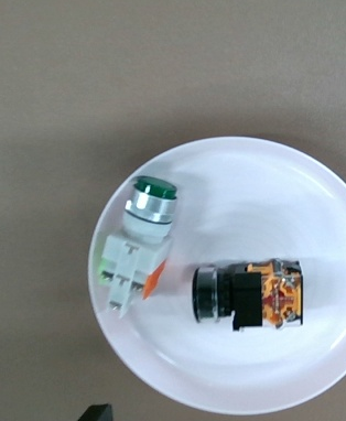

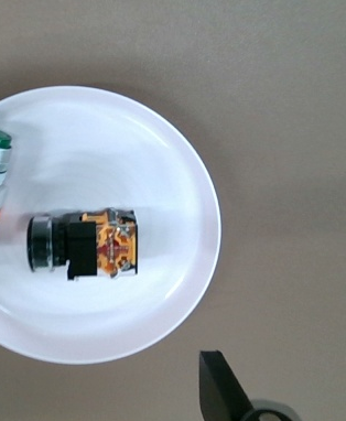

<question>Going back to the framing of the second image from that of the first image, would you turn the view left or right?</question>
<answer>Right</answer>
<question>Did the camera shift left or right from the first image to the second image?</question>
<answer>Right</answer>
